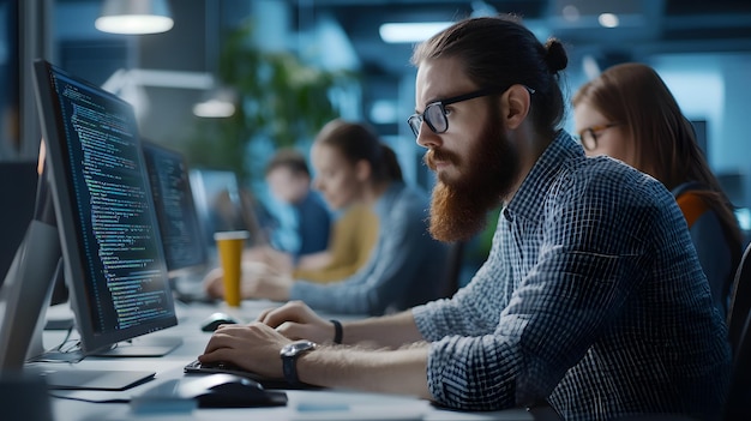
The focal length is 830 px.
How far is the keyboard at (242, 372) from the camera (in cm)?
128.7
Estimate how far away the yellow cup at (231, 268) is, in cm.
247.1
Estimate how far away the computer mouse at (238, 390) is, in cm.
108.8
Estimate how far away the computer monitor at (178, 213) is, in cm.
227.9
